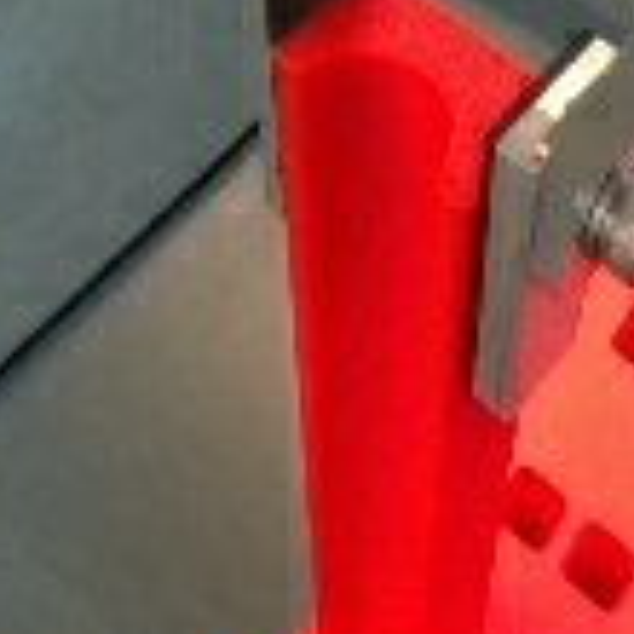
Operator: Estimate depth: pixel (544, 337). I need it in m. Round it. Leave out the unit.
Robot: 0.12
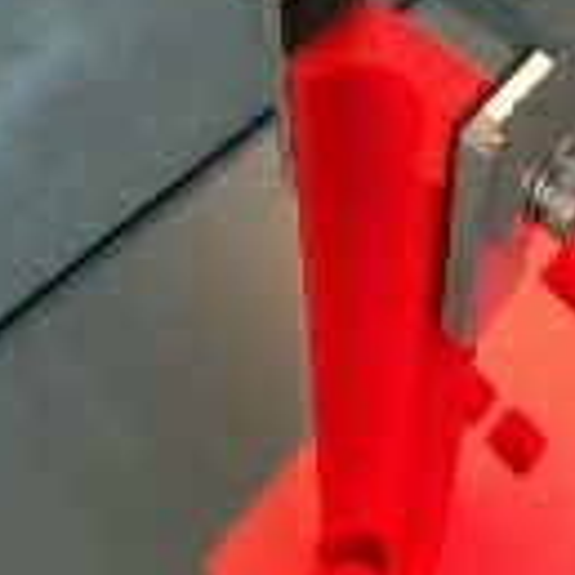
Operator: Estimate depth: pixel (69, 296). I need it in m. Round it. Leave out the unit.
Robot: 0.38
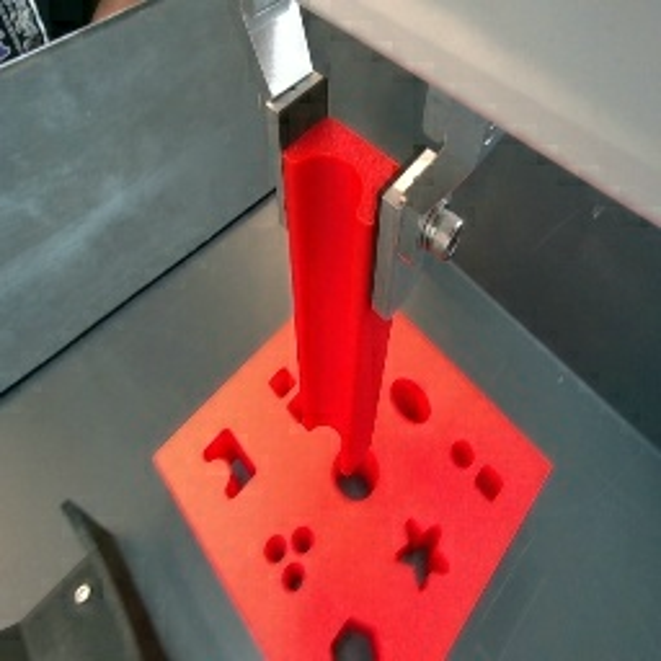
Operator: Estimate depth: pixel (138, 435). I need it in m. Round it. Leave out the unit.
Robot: 0.38
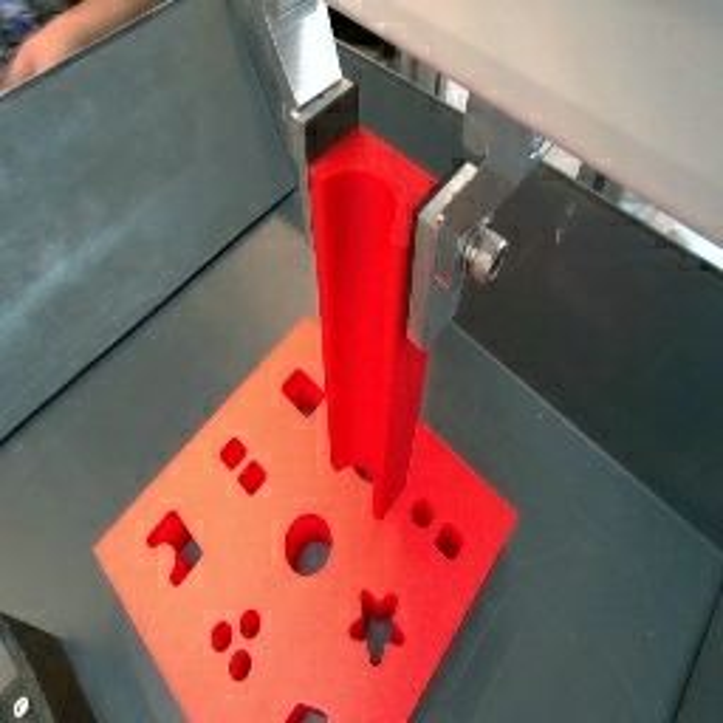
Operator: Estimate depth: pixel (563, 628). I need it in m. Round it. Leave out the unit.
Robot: 0.34
